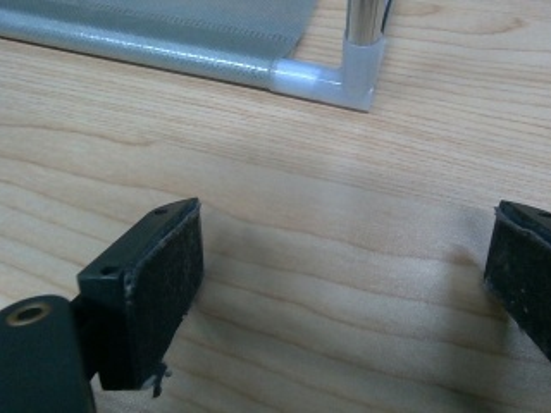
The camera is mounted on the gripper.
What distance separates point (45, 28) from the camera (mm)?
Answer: roughly 150 millimeters
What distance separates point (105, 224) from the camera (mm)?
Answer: roughly 115 millimeters
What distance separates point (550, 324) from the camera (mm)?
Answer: roughly 67 millimeters
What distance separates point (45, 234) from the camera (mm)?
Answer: roughly 115 millimeters
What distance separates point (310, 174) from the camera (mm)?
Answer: roughly 118 millimeters
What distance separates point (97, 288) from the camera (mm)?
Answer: roughly 63 millimeters
